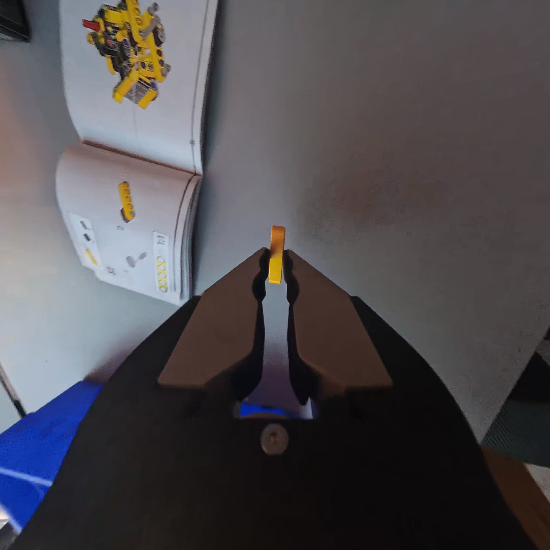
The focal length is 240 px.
What's the straight distance from the spot at (356, 27) over to the spot at (124, 23)?
[A] 13.8 centimetres
[B] 113.0 centimetres
[C] 27.8 centimetres
[D] 56.1 centimetres

A

Which lies at the greater depth: the spot at (124, 23) or the spot at (327, 328)?
[A] the spot at (124, 23)
[B] the spot at (327, 328)

A

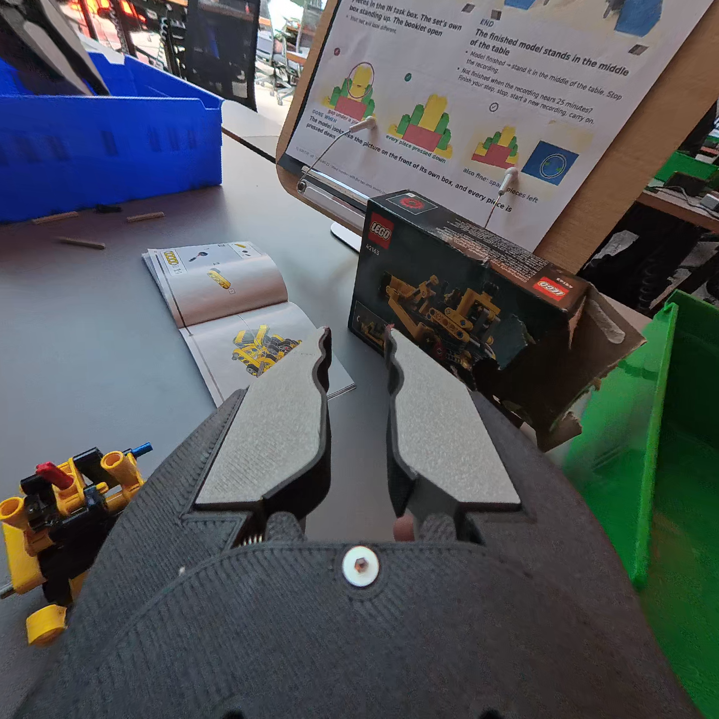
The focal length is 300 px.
What's the straight distance from the spot at (604, 243) over to the spot at (144, 191)?
[A] 376.7 centimetres
[B] 216.4 centimetres
[C] 124.4 centimetres
[D] 71.5 centimetres

B

Which lies at the greater depth: the spot at (484, 40) or the spot at (298, 348)?
[A] the spot at (298, 348)
[B] the spot at (484, 40)

B

